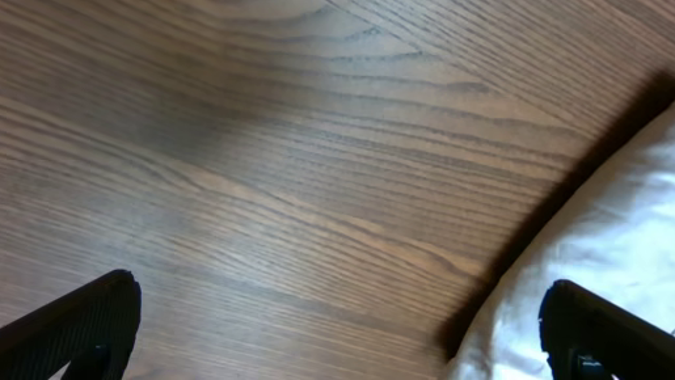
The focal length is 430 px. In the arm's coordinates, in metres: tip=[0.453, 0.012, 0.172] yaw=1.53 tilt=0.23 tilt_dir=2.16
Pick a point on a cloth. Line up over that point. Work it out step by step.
Cloth: pixel (652, 236)
Spot straight below the gripper: (286, 109)
Gap right in the image ≈ 0.252 m
Gap up in the image ≈ -0.090 m
Image right, in the arm's axes = (cos(yaw), sin(yaw)) = (cos(1.53), sin(1.53)) = (0.041, 0.999)
Image up, in the arm's axes = (-sin(yaw), cos(yaw)) = (-0.999, 0.041)
Move = gap right × image right + gap up × image up = 0.252 × (0.041, 0.999) + (-0.090) × (-0.999, 0.041) = (0.100, 0.248) m
New position = tip + move = (0.453, 0.012) + (0.100, 0.248) = (0.553, 0.260) m
Distance to move = √(0.100² + 0.248²) = 0.267 m
Lined up to begin with (within 0.02 m)? 0.267 ≥ 0.02, so no
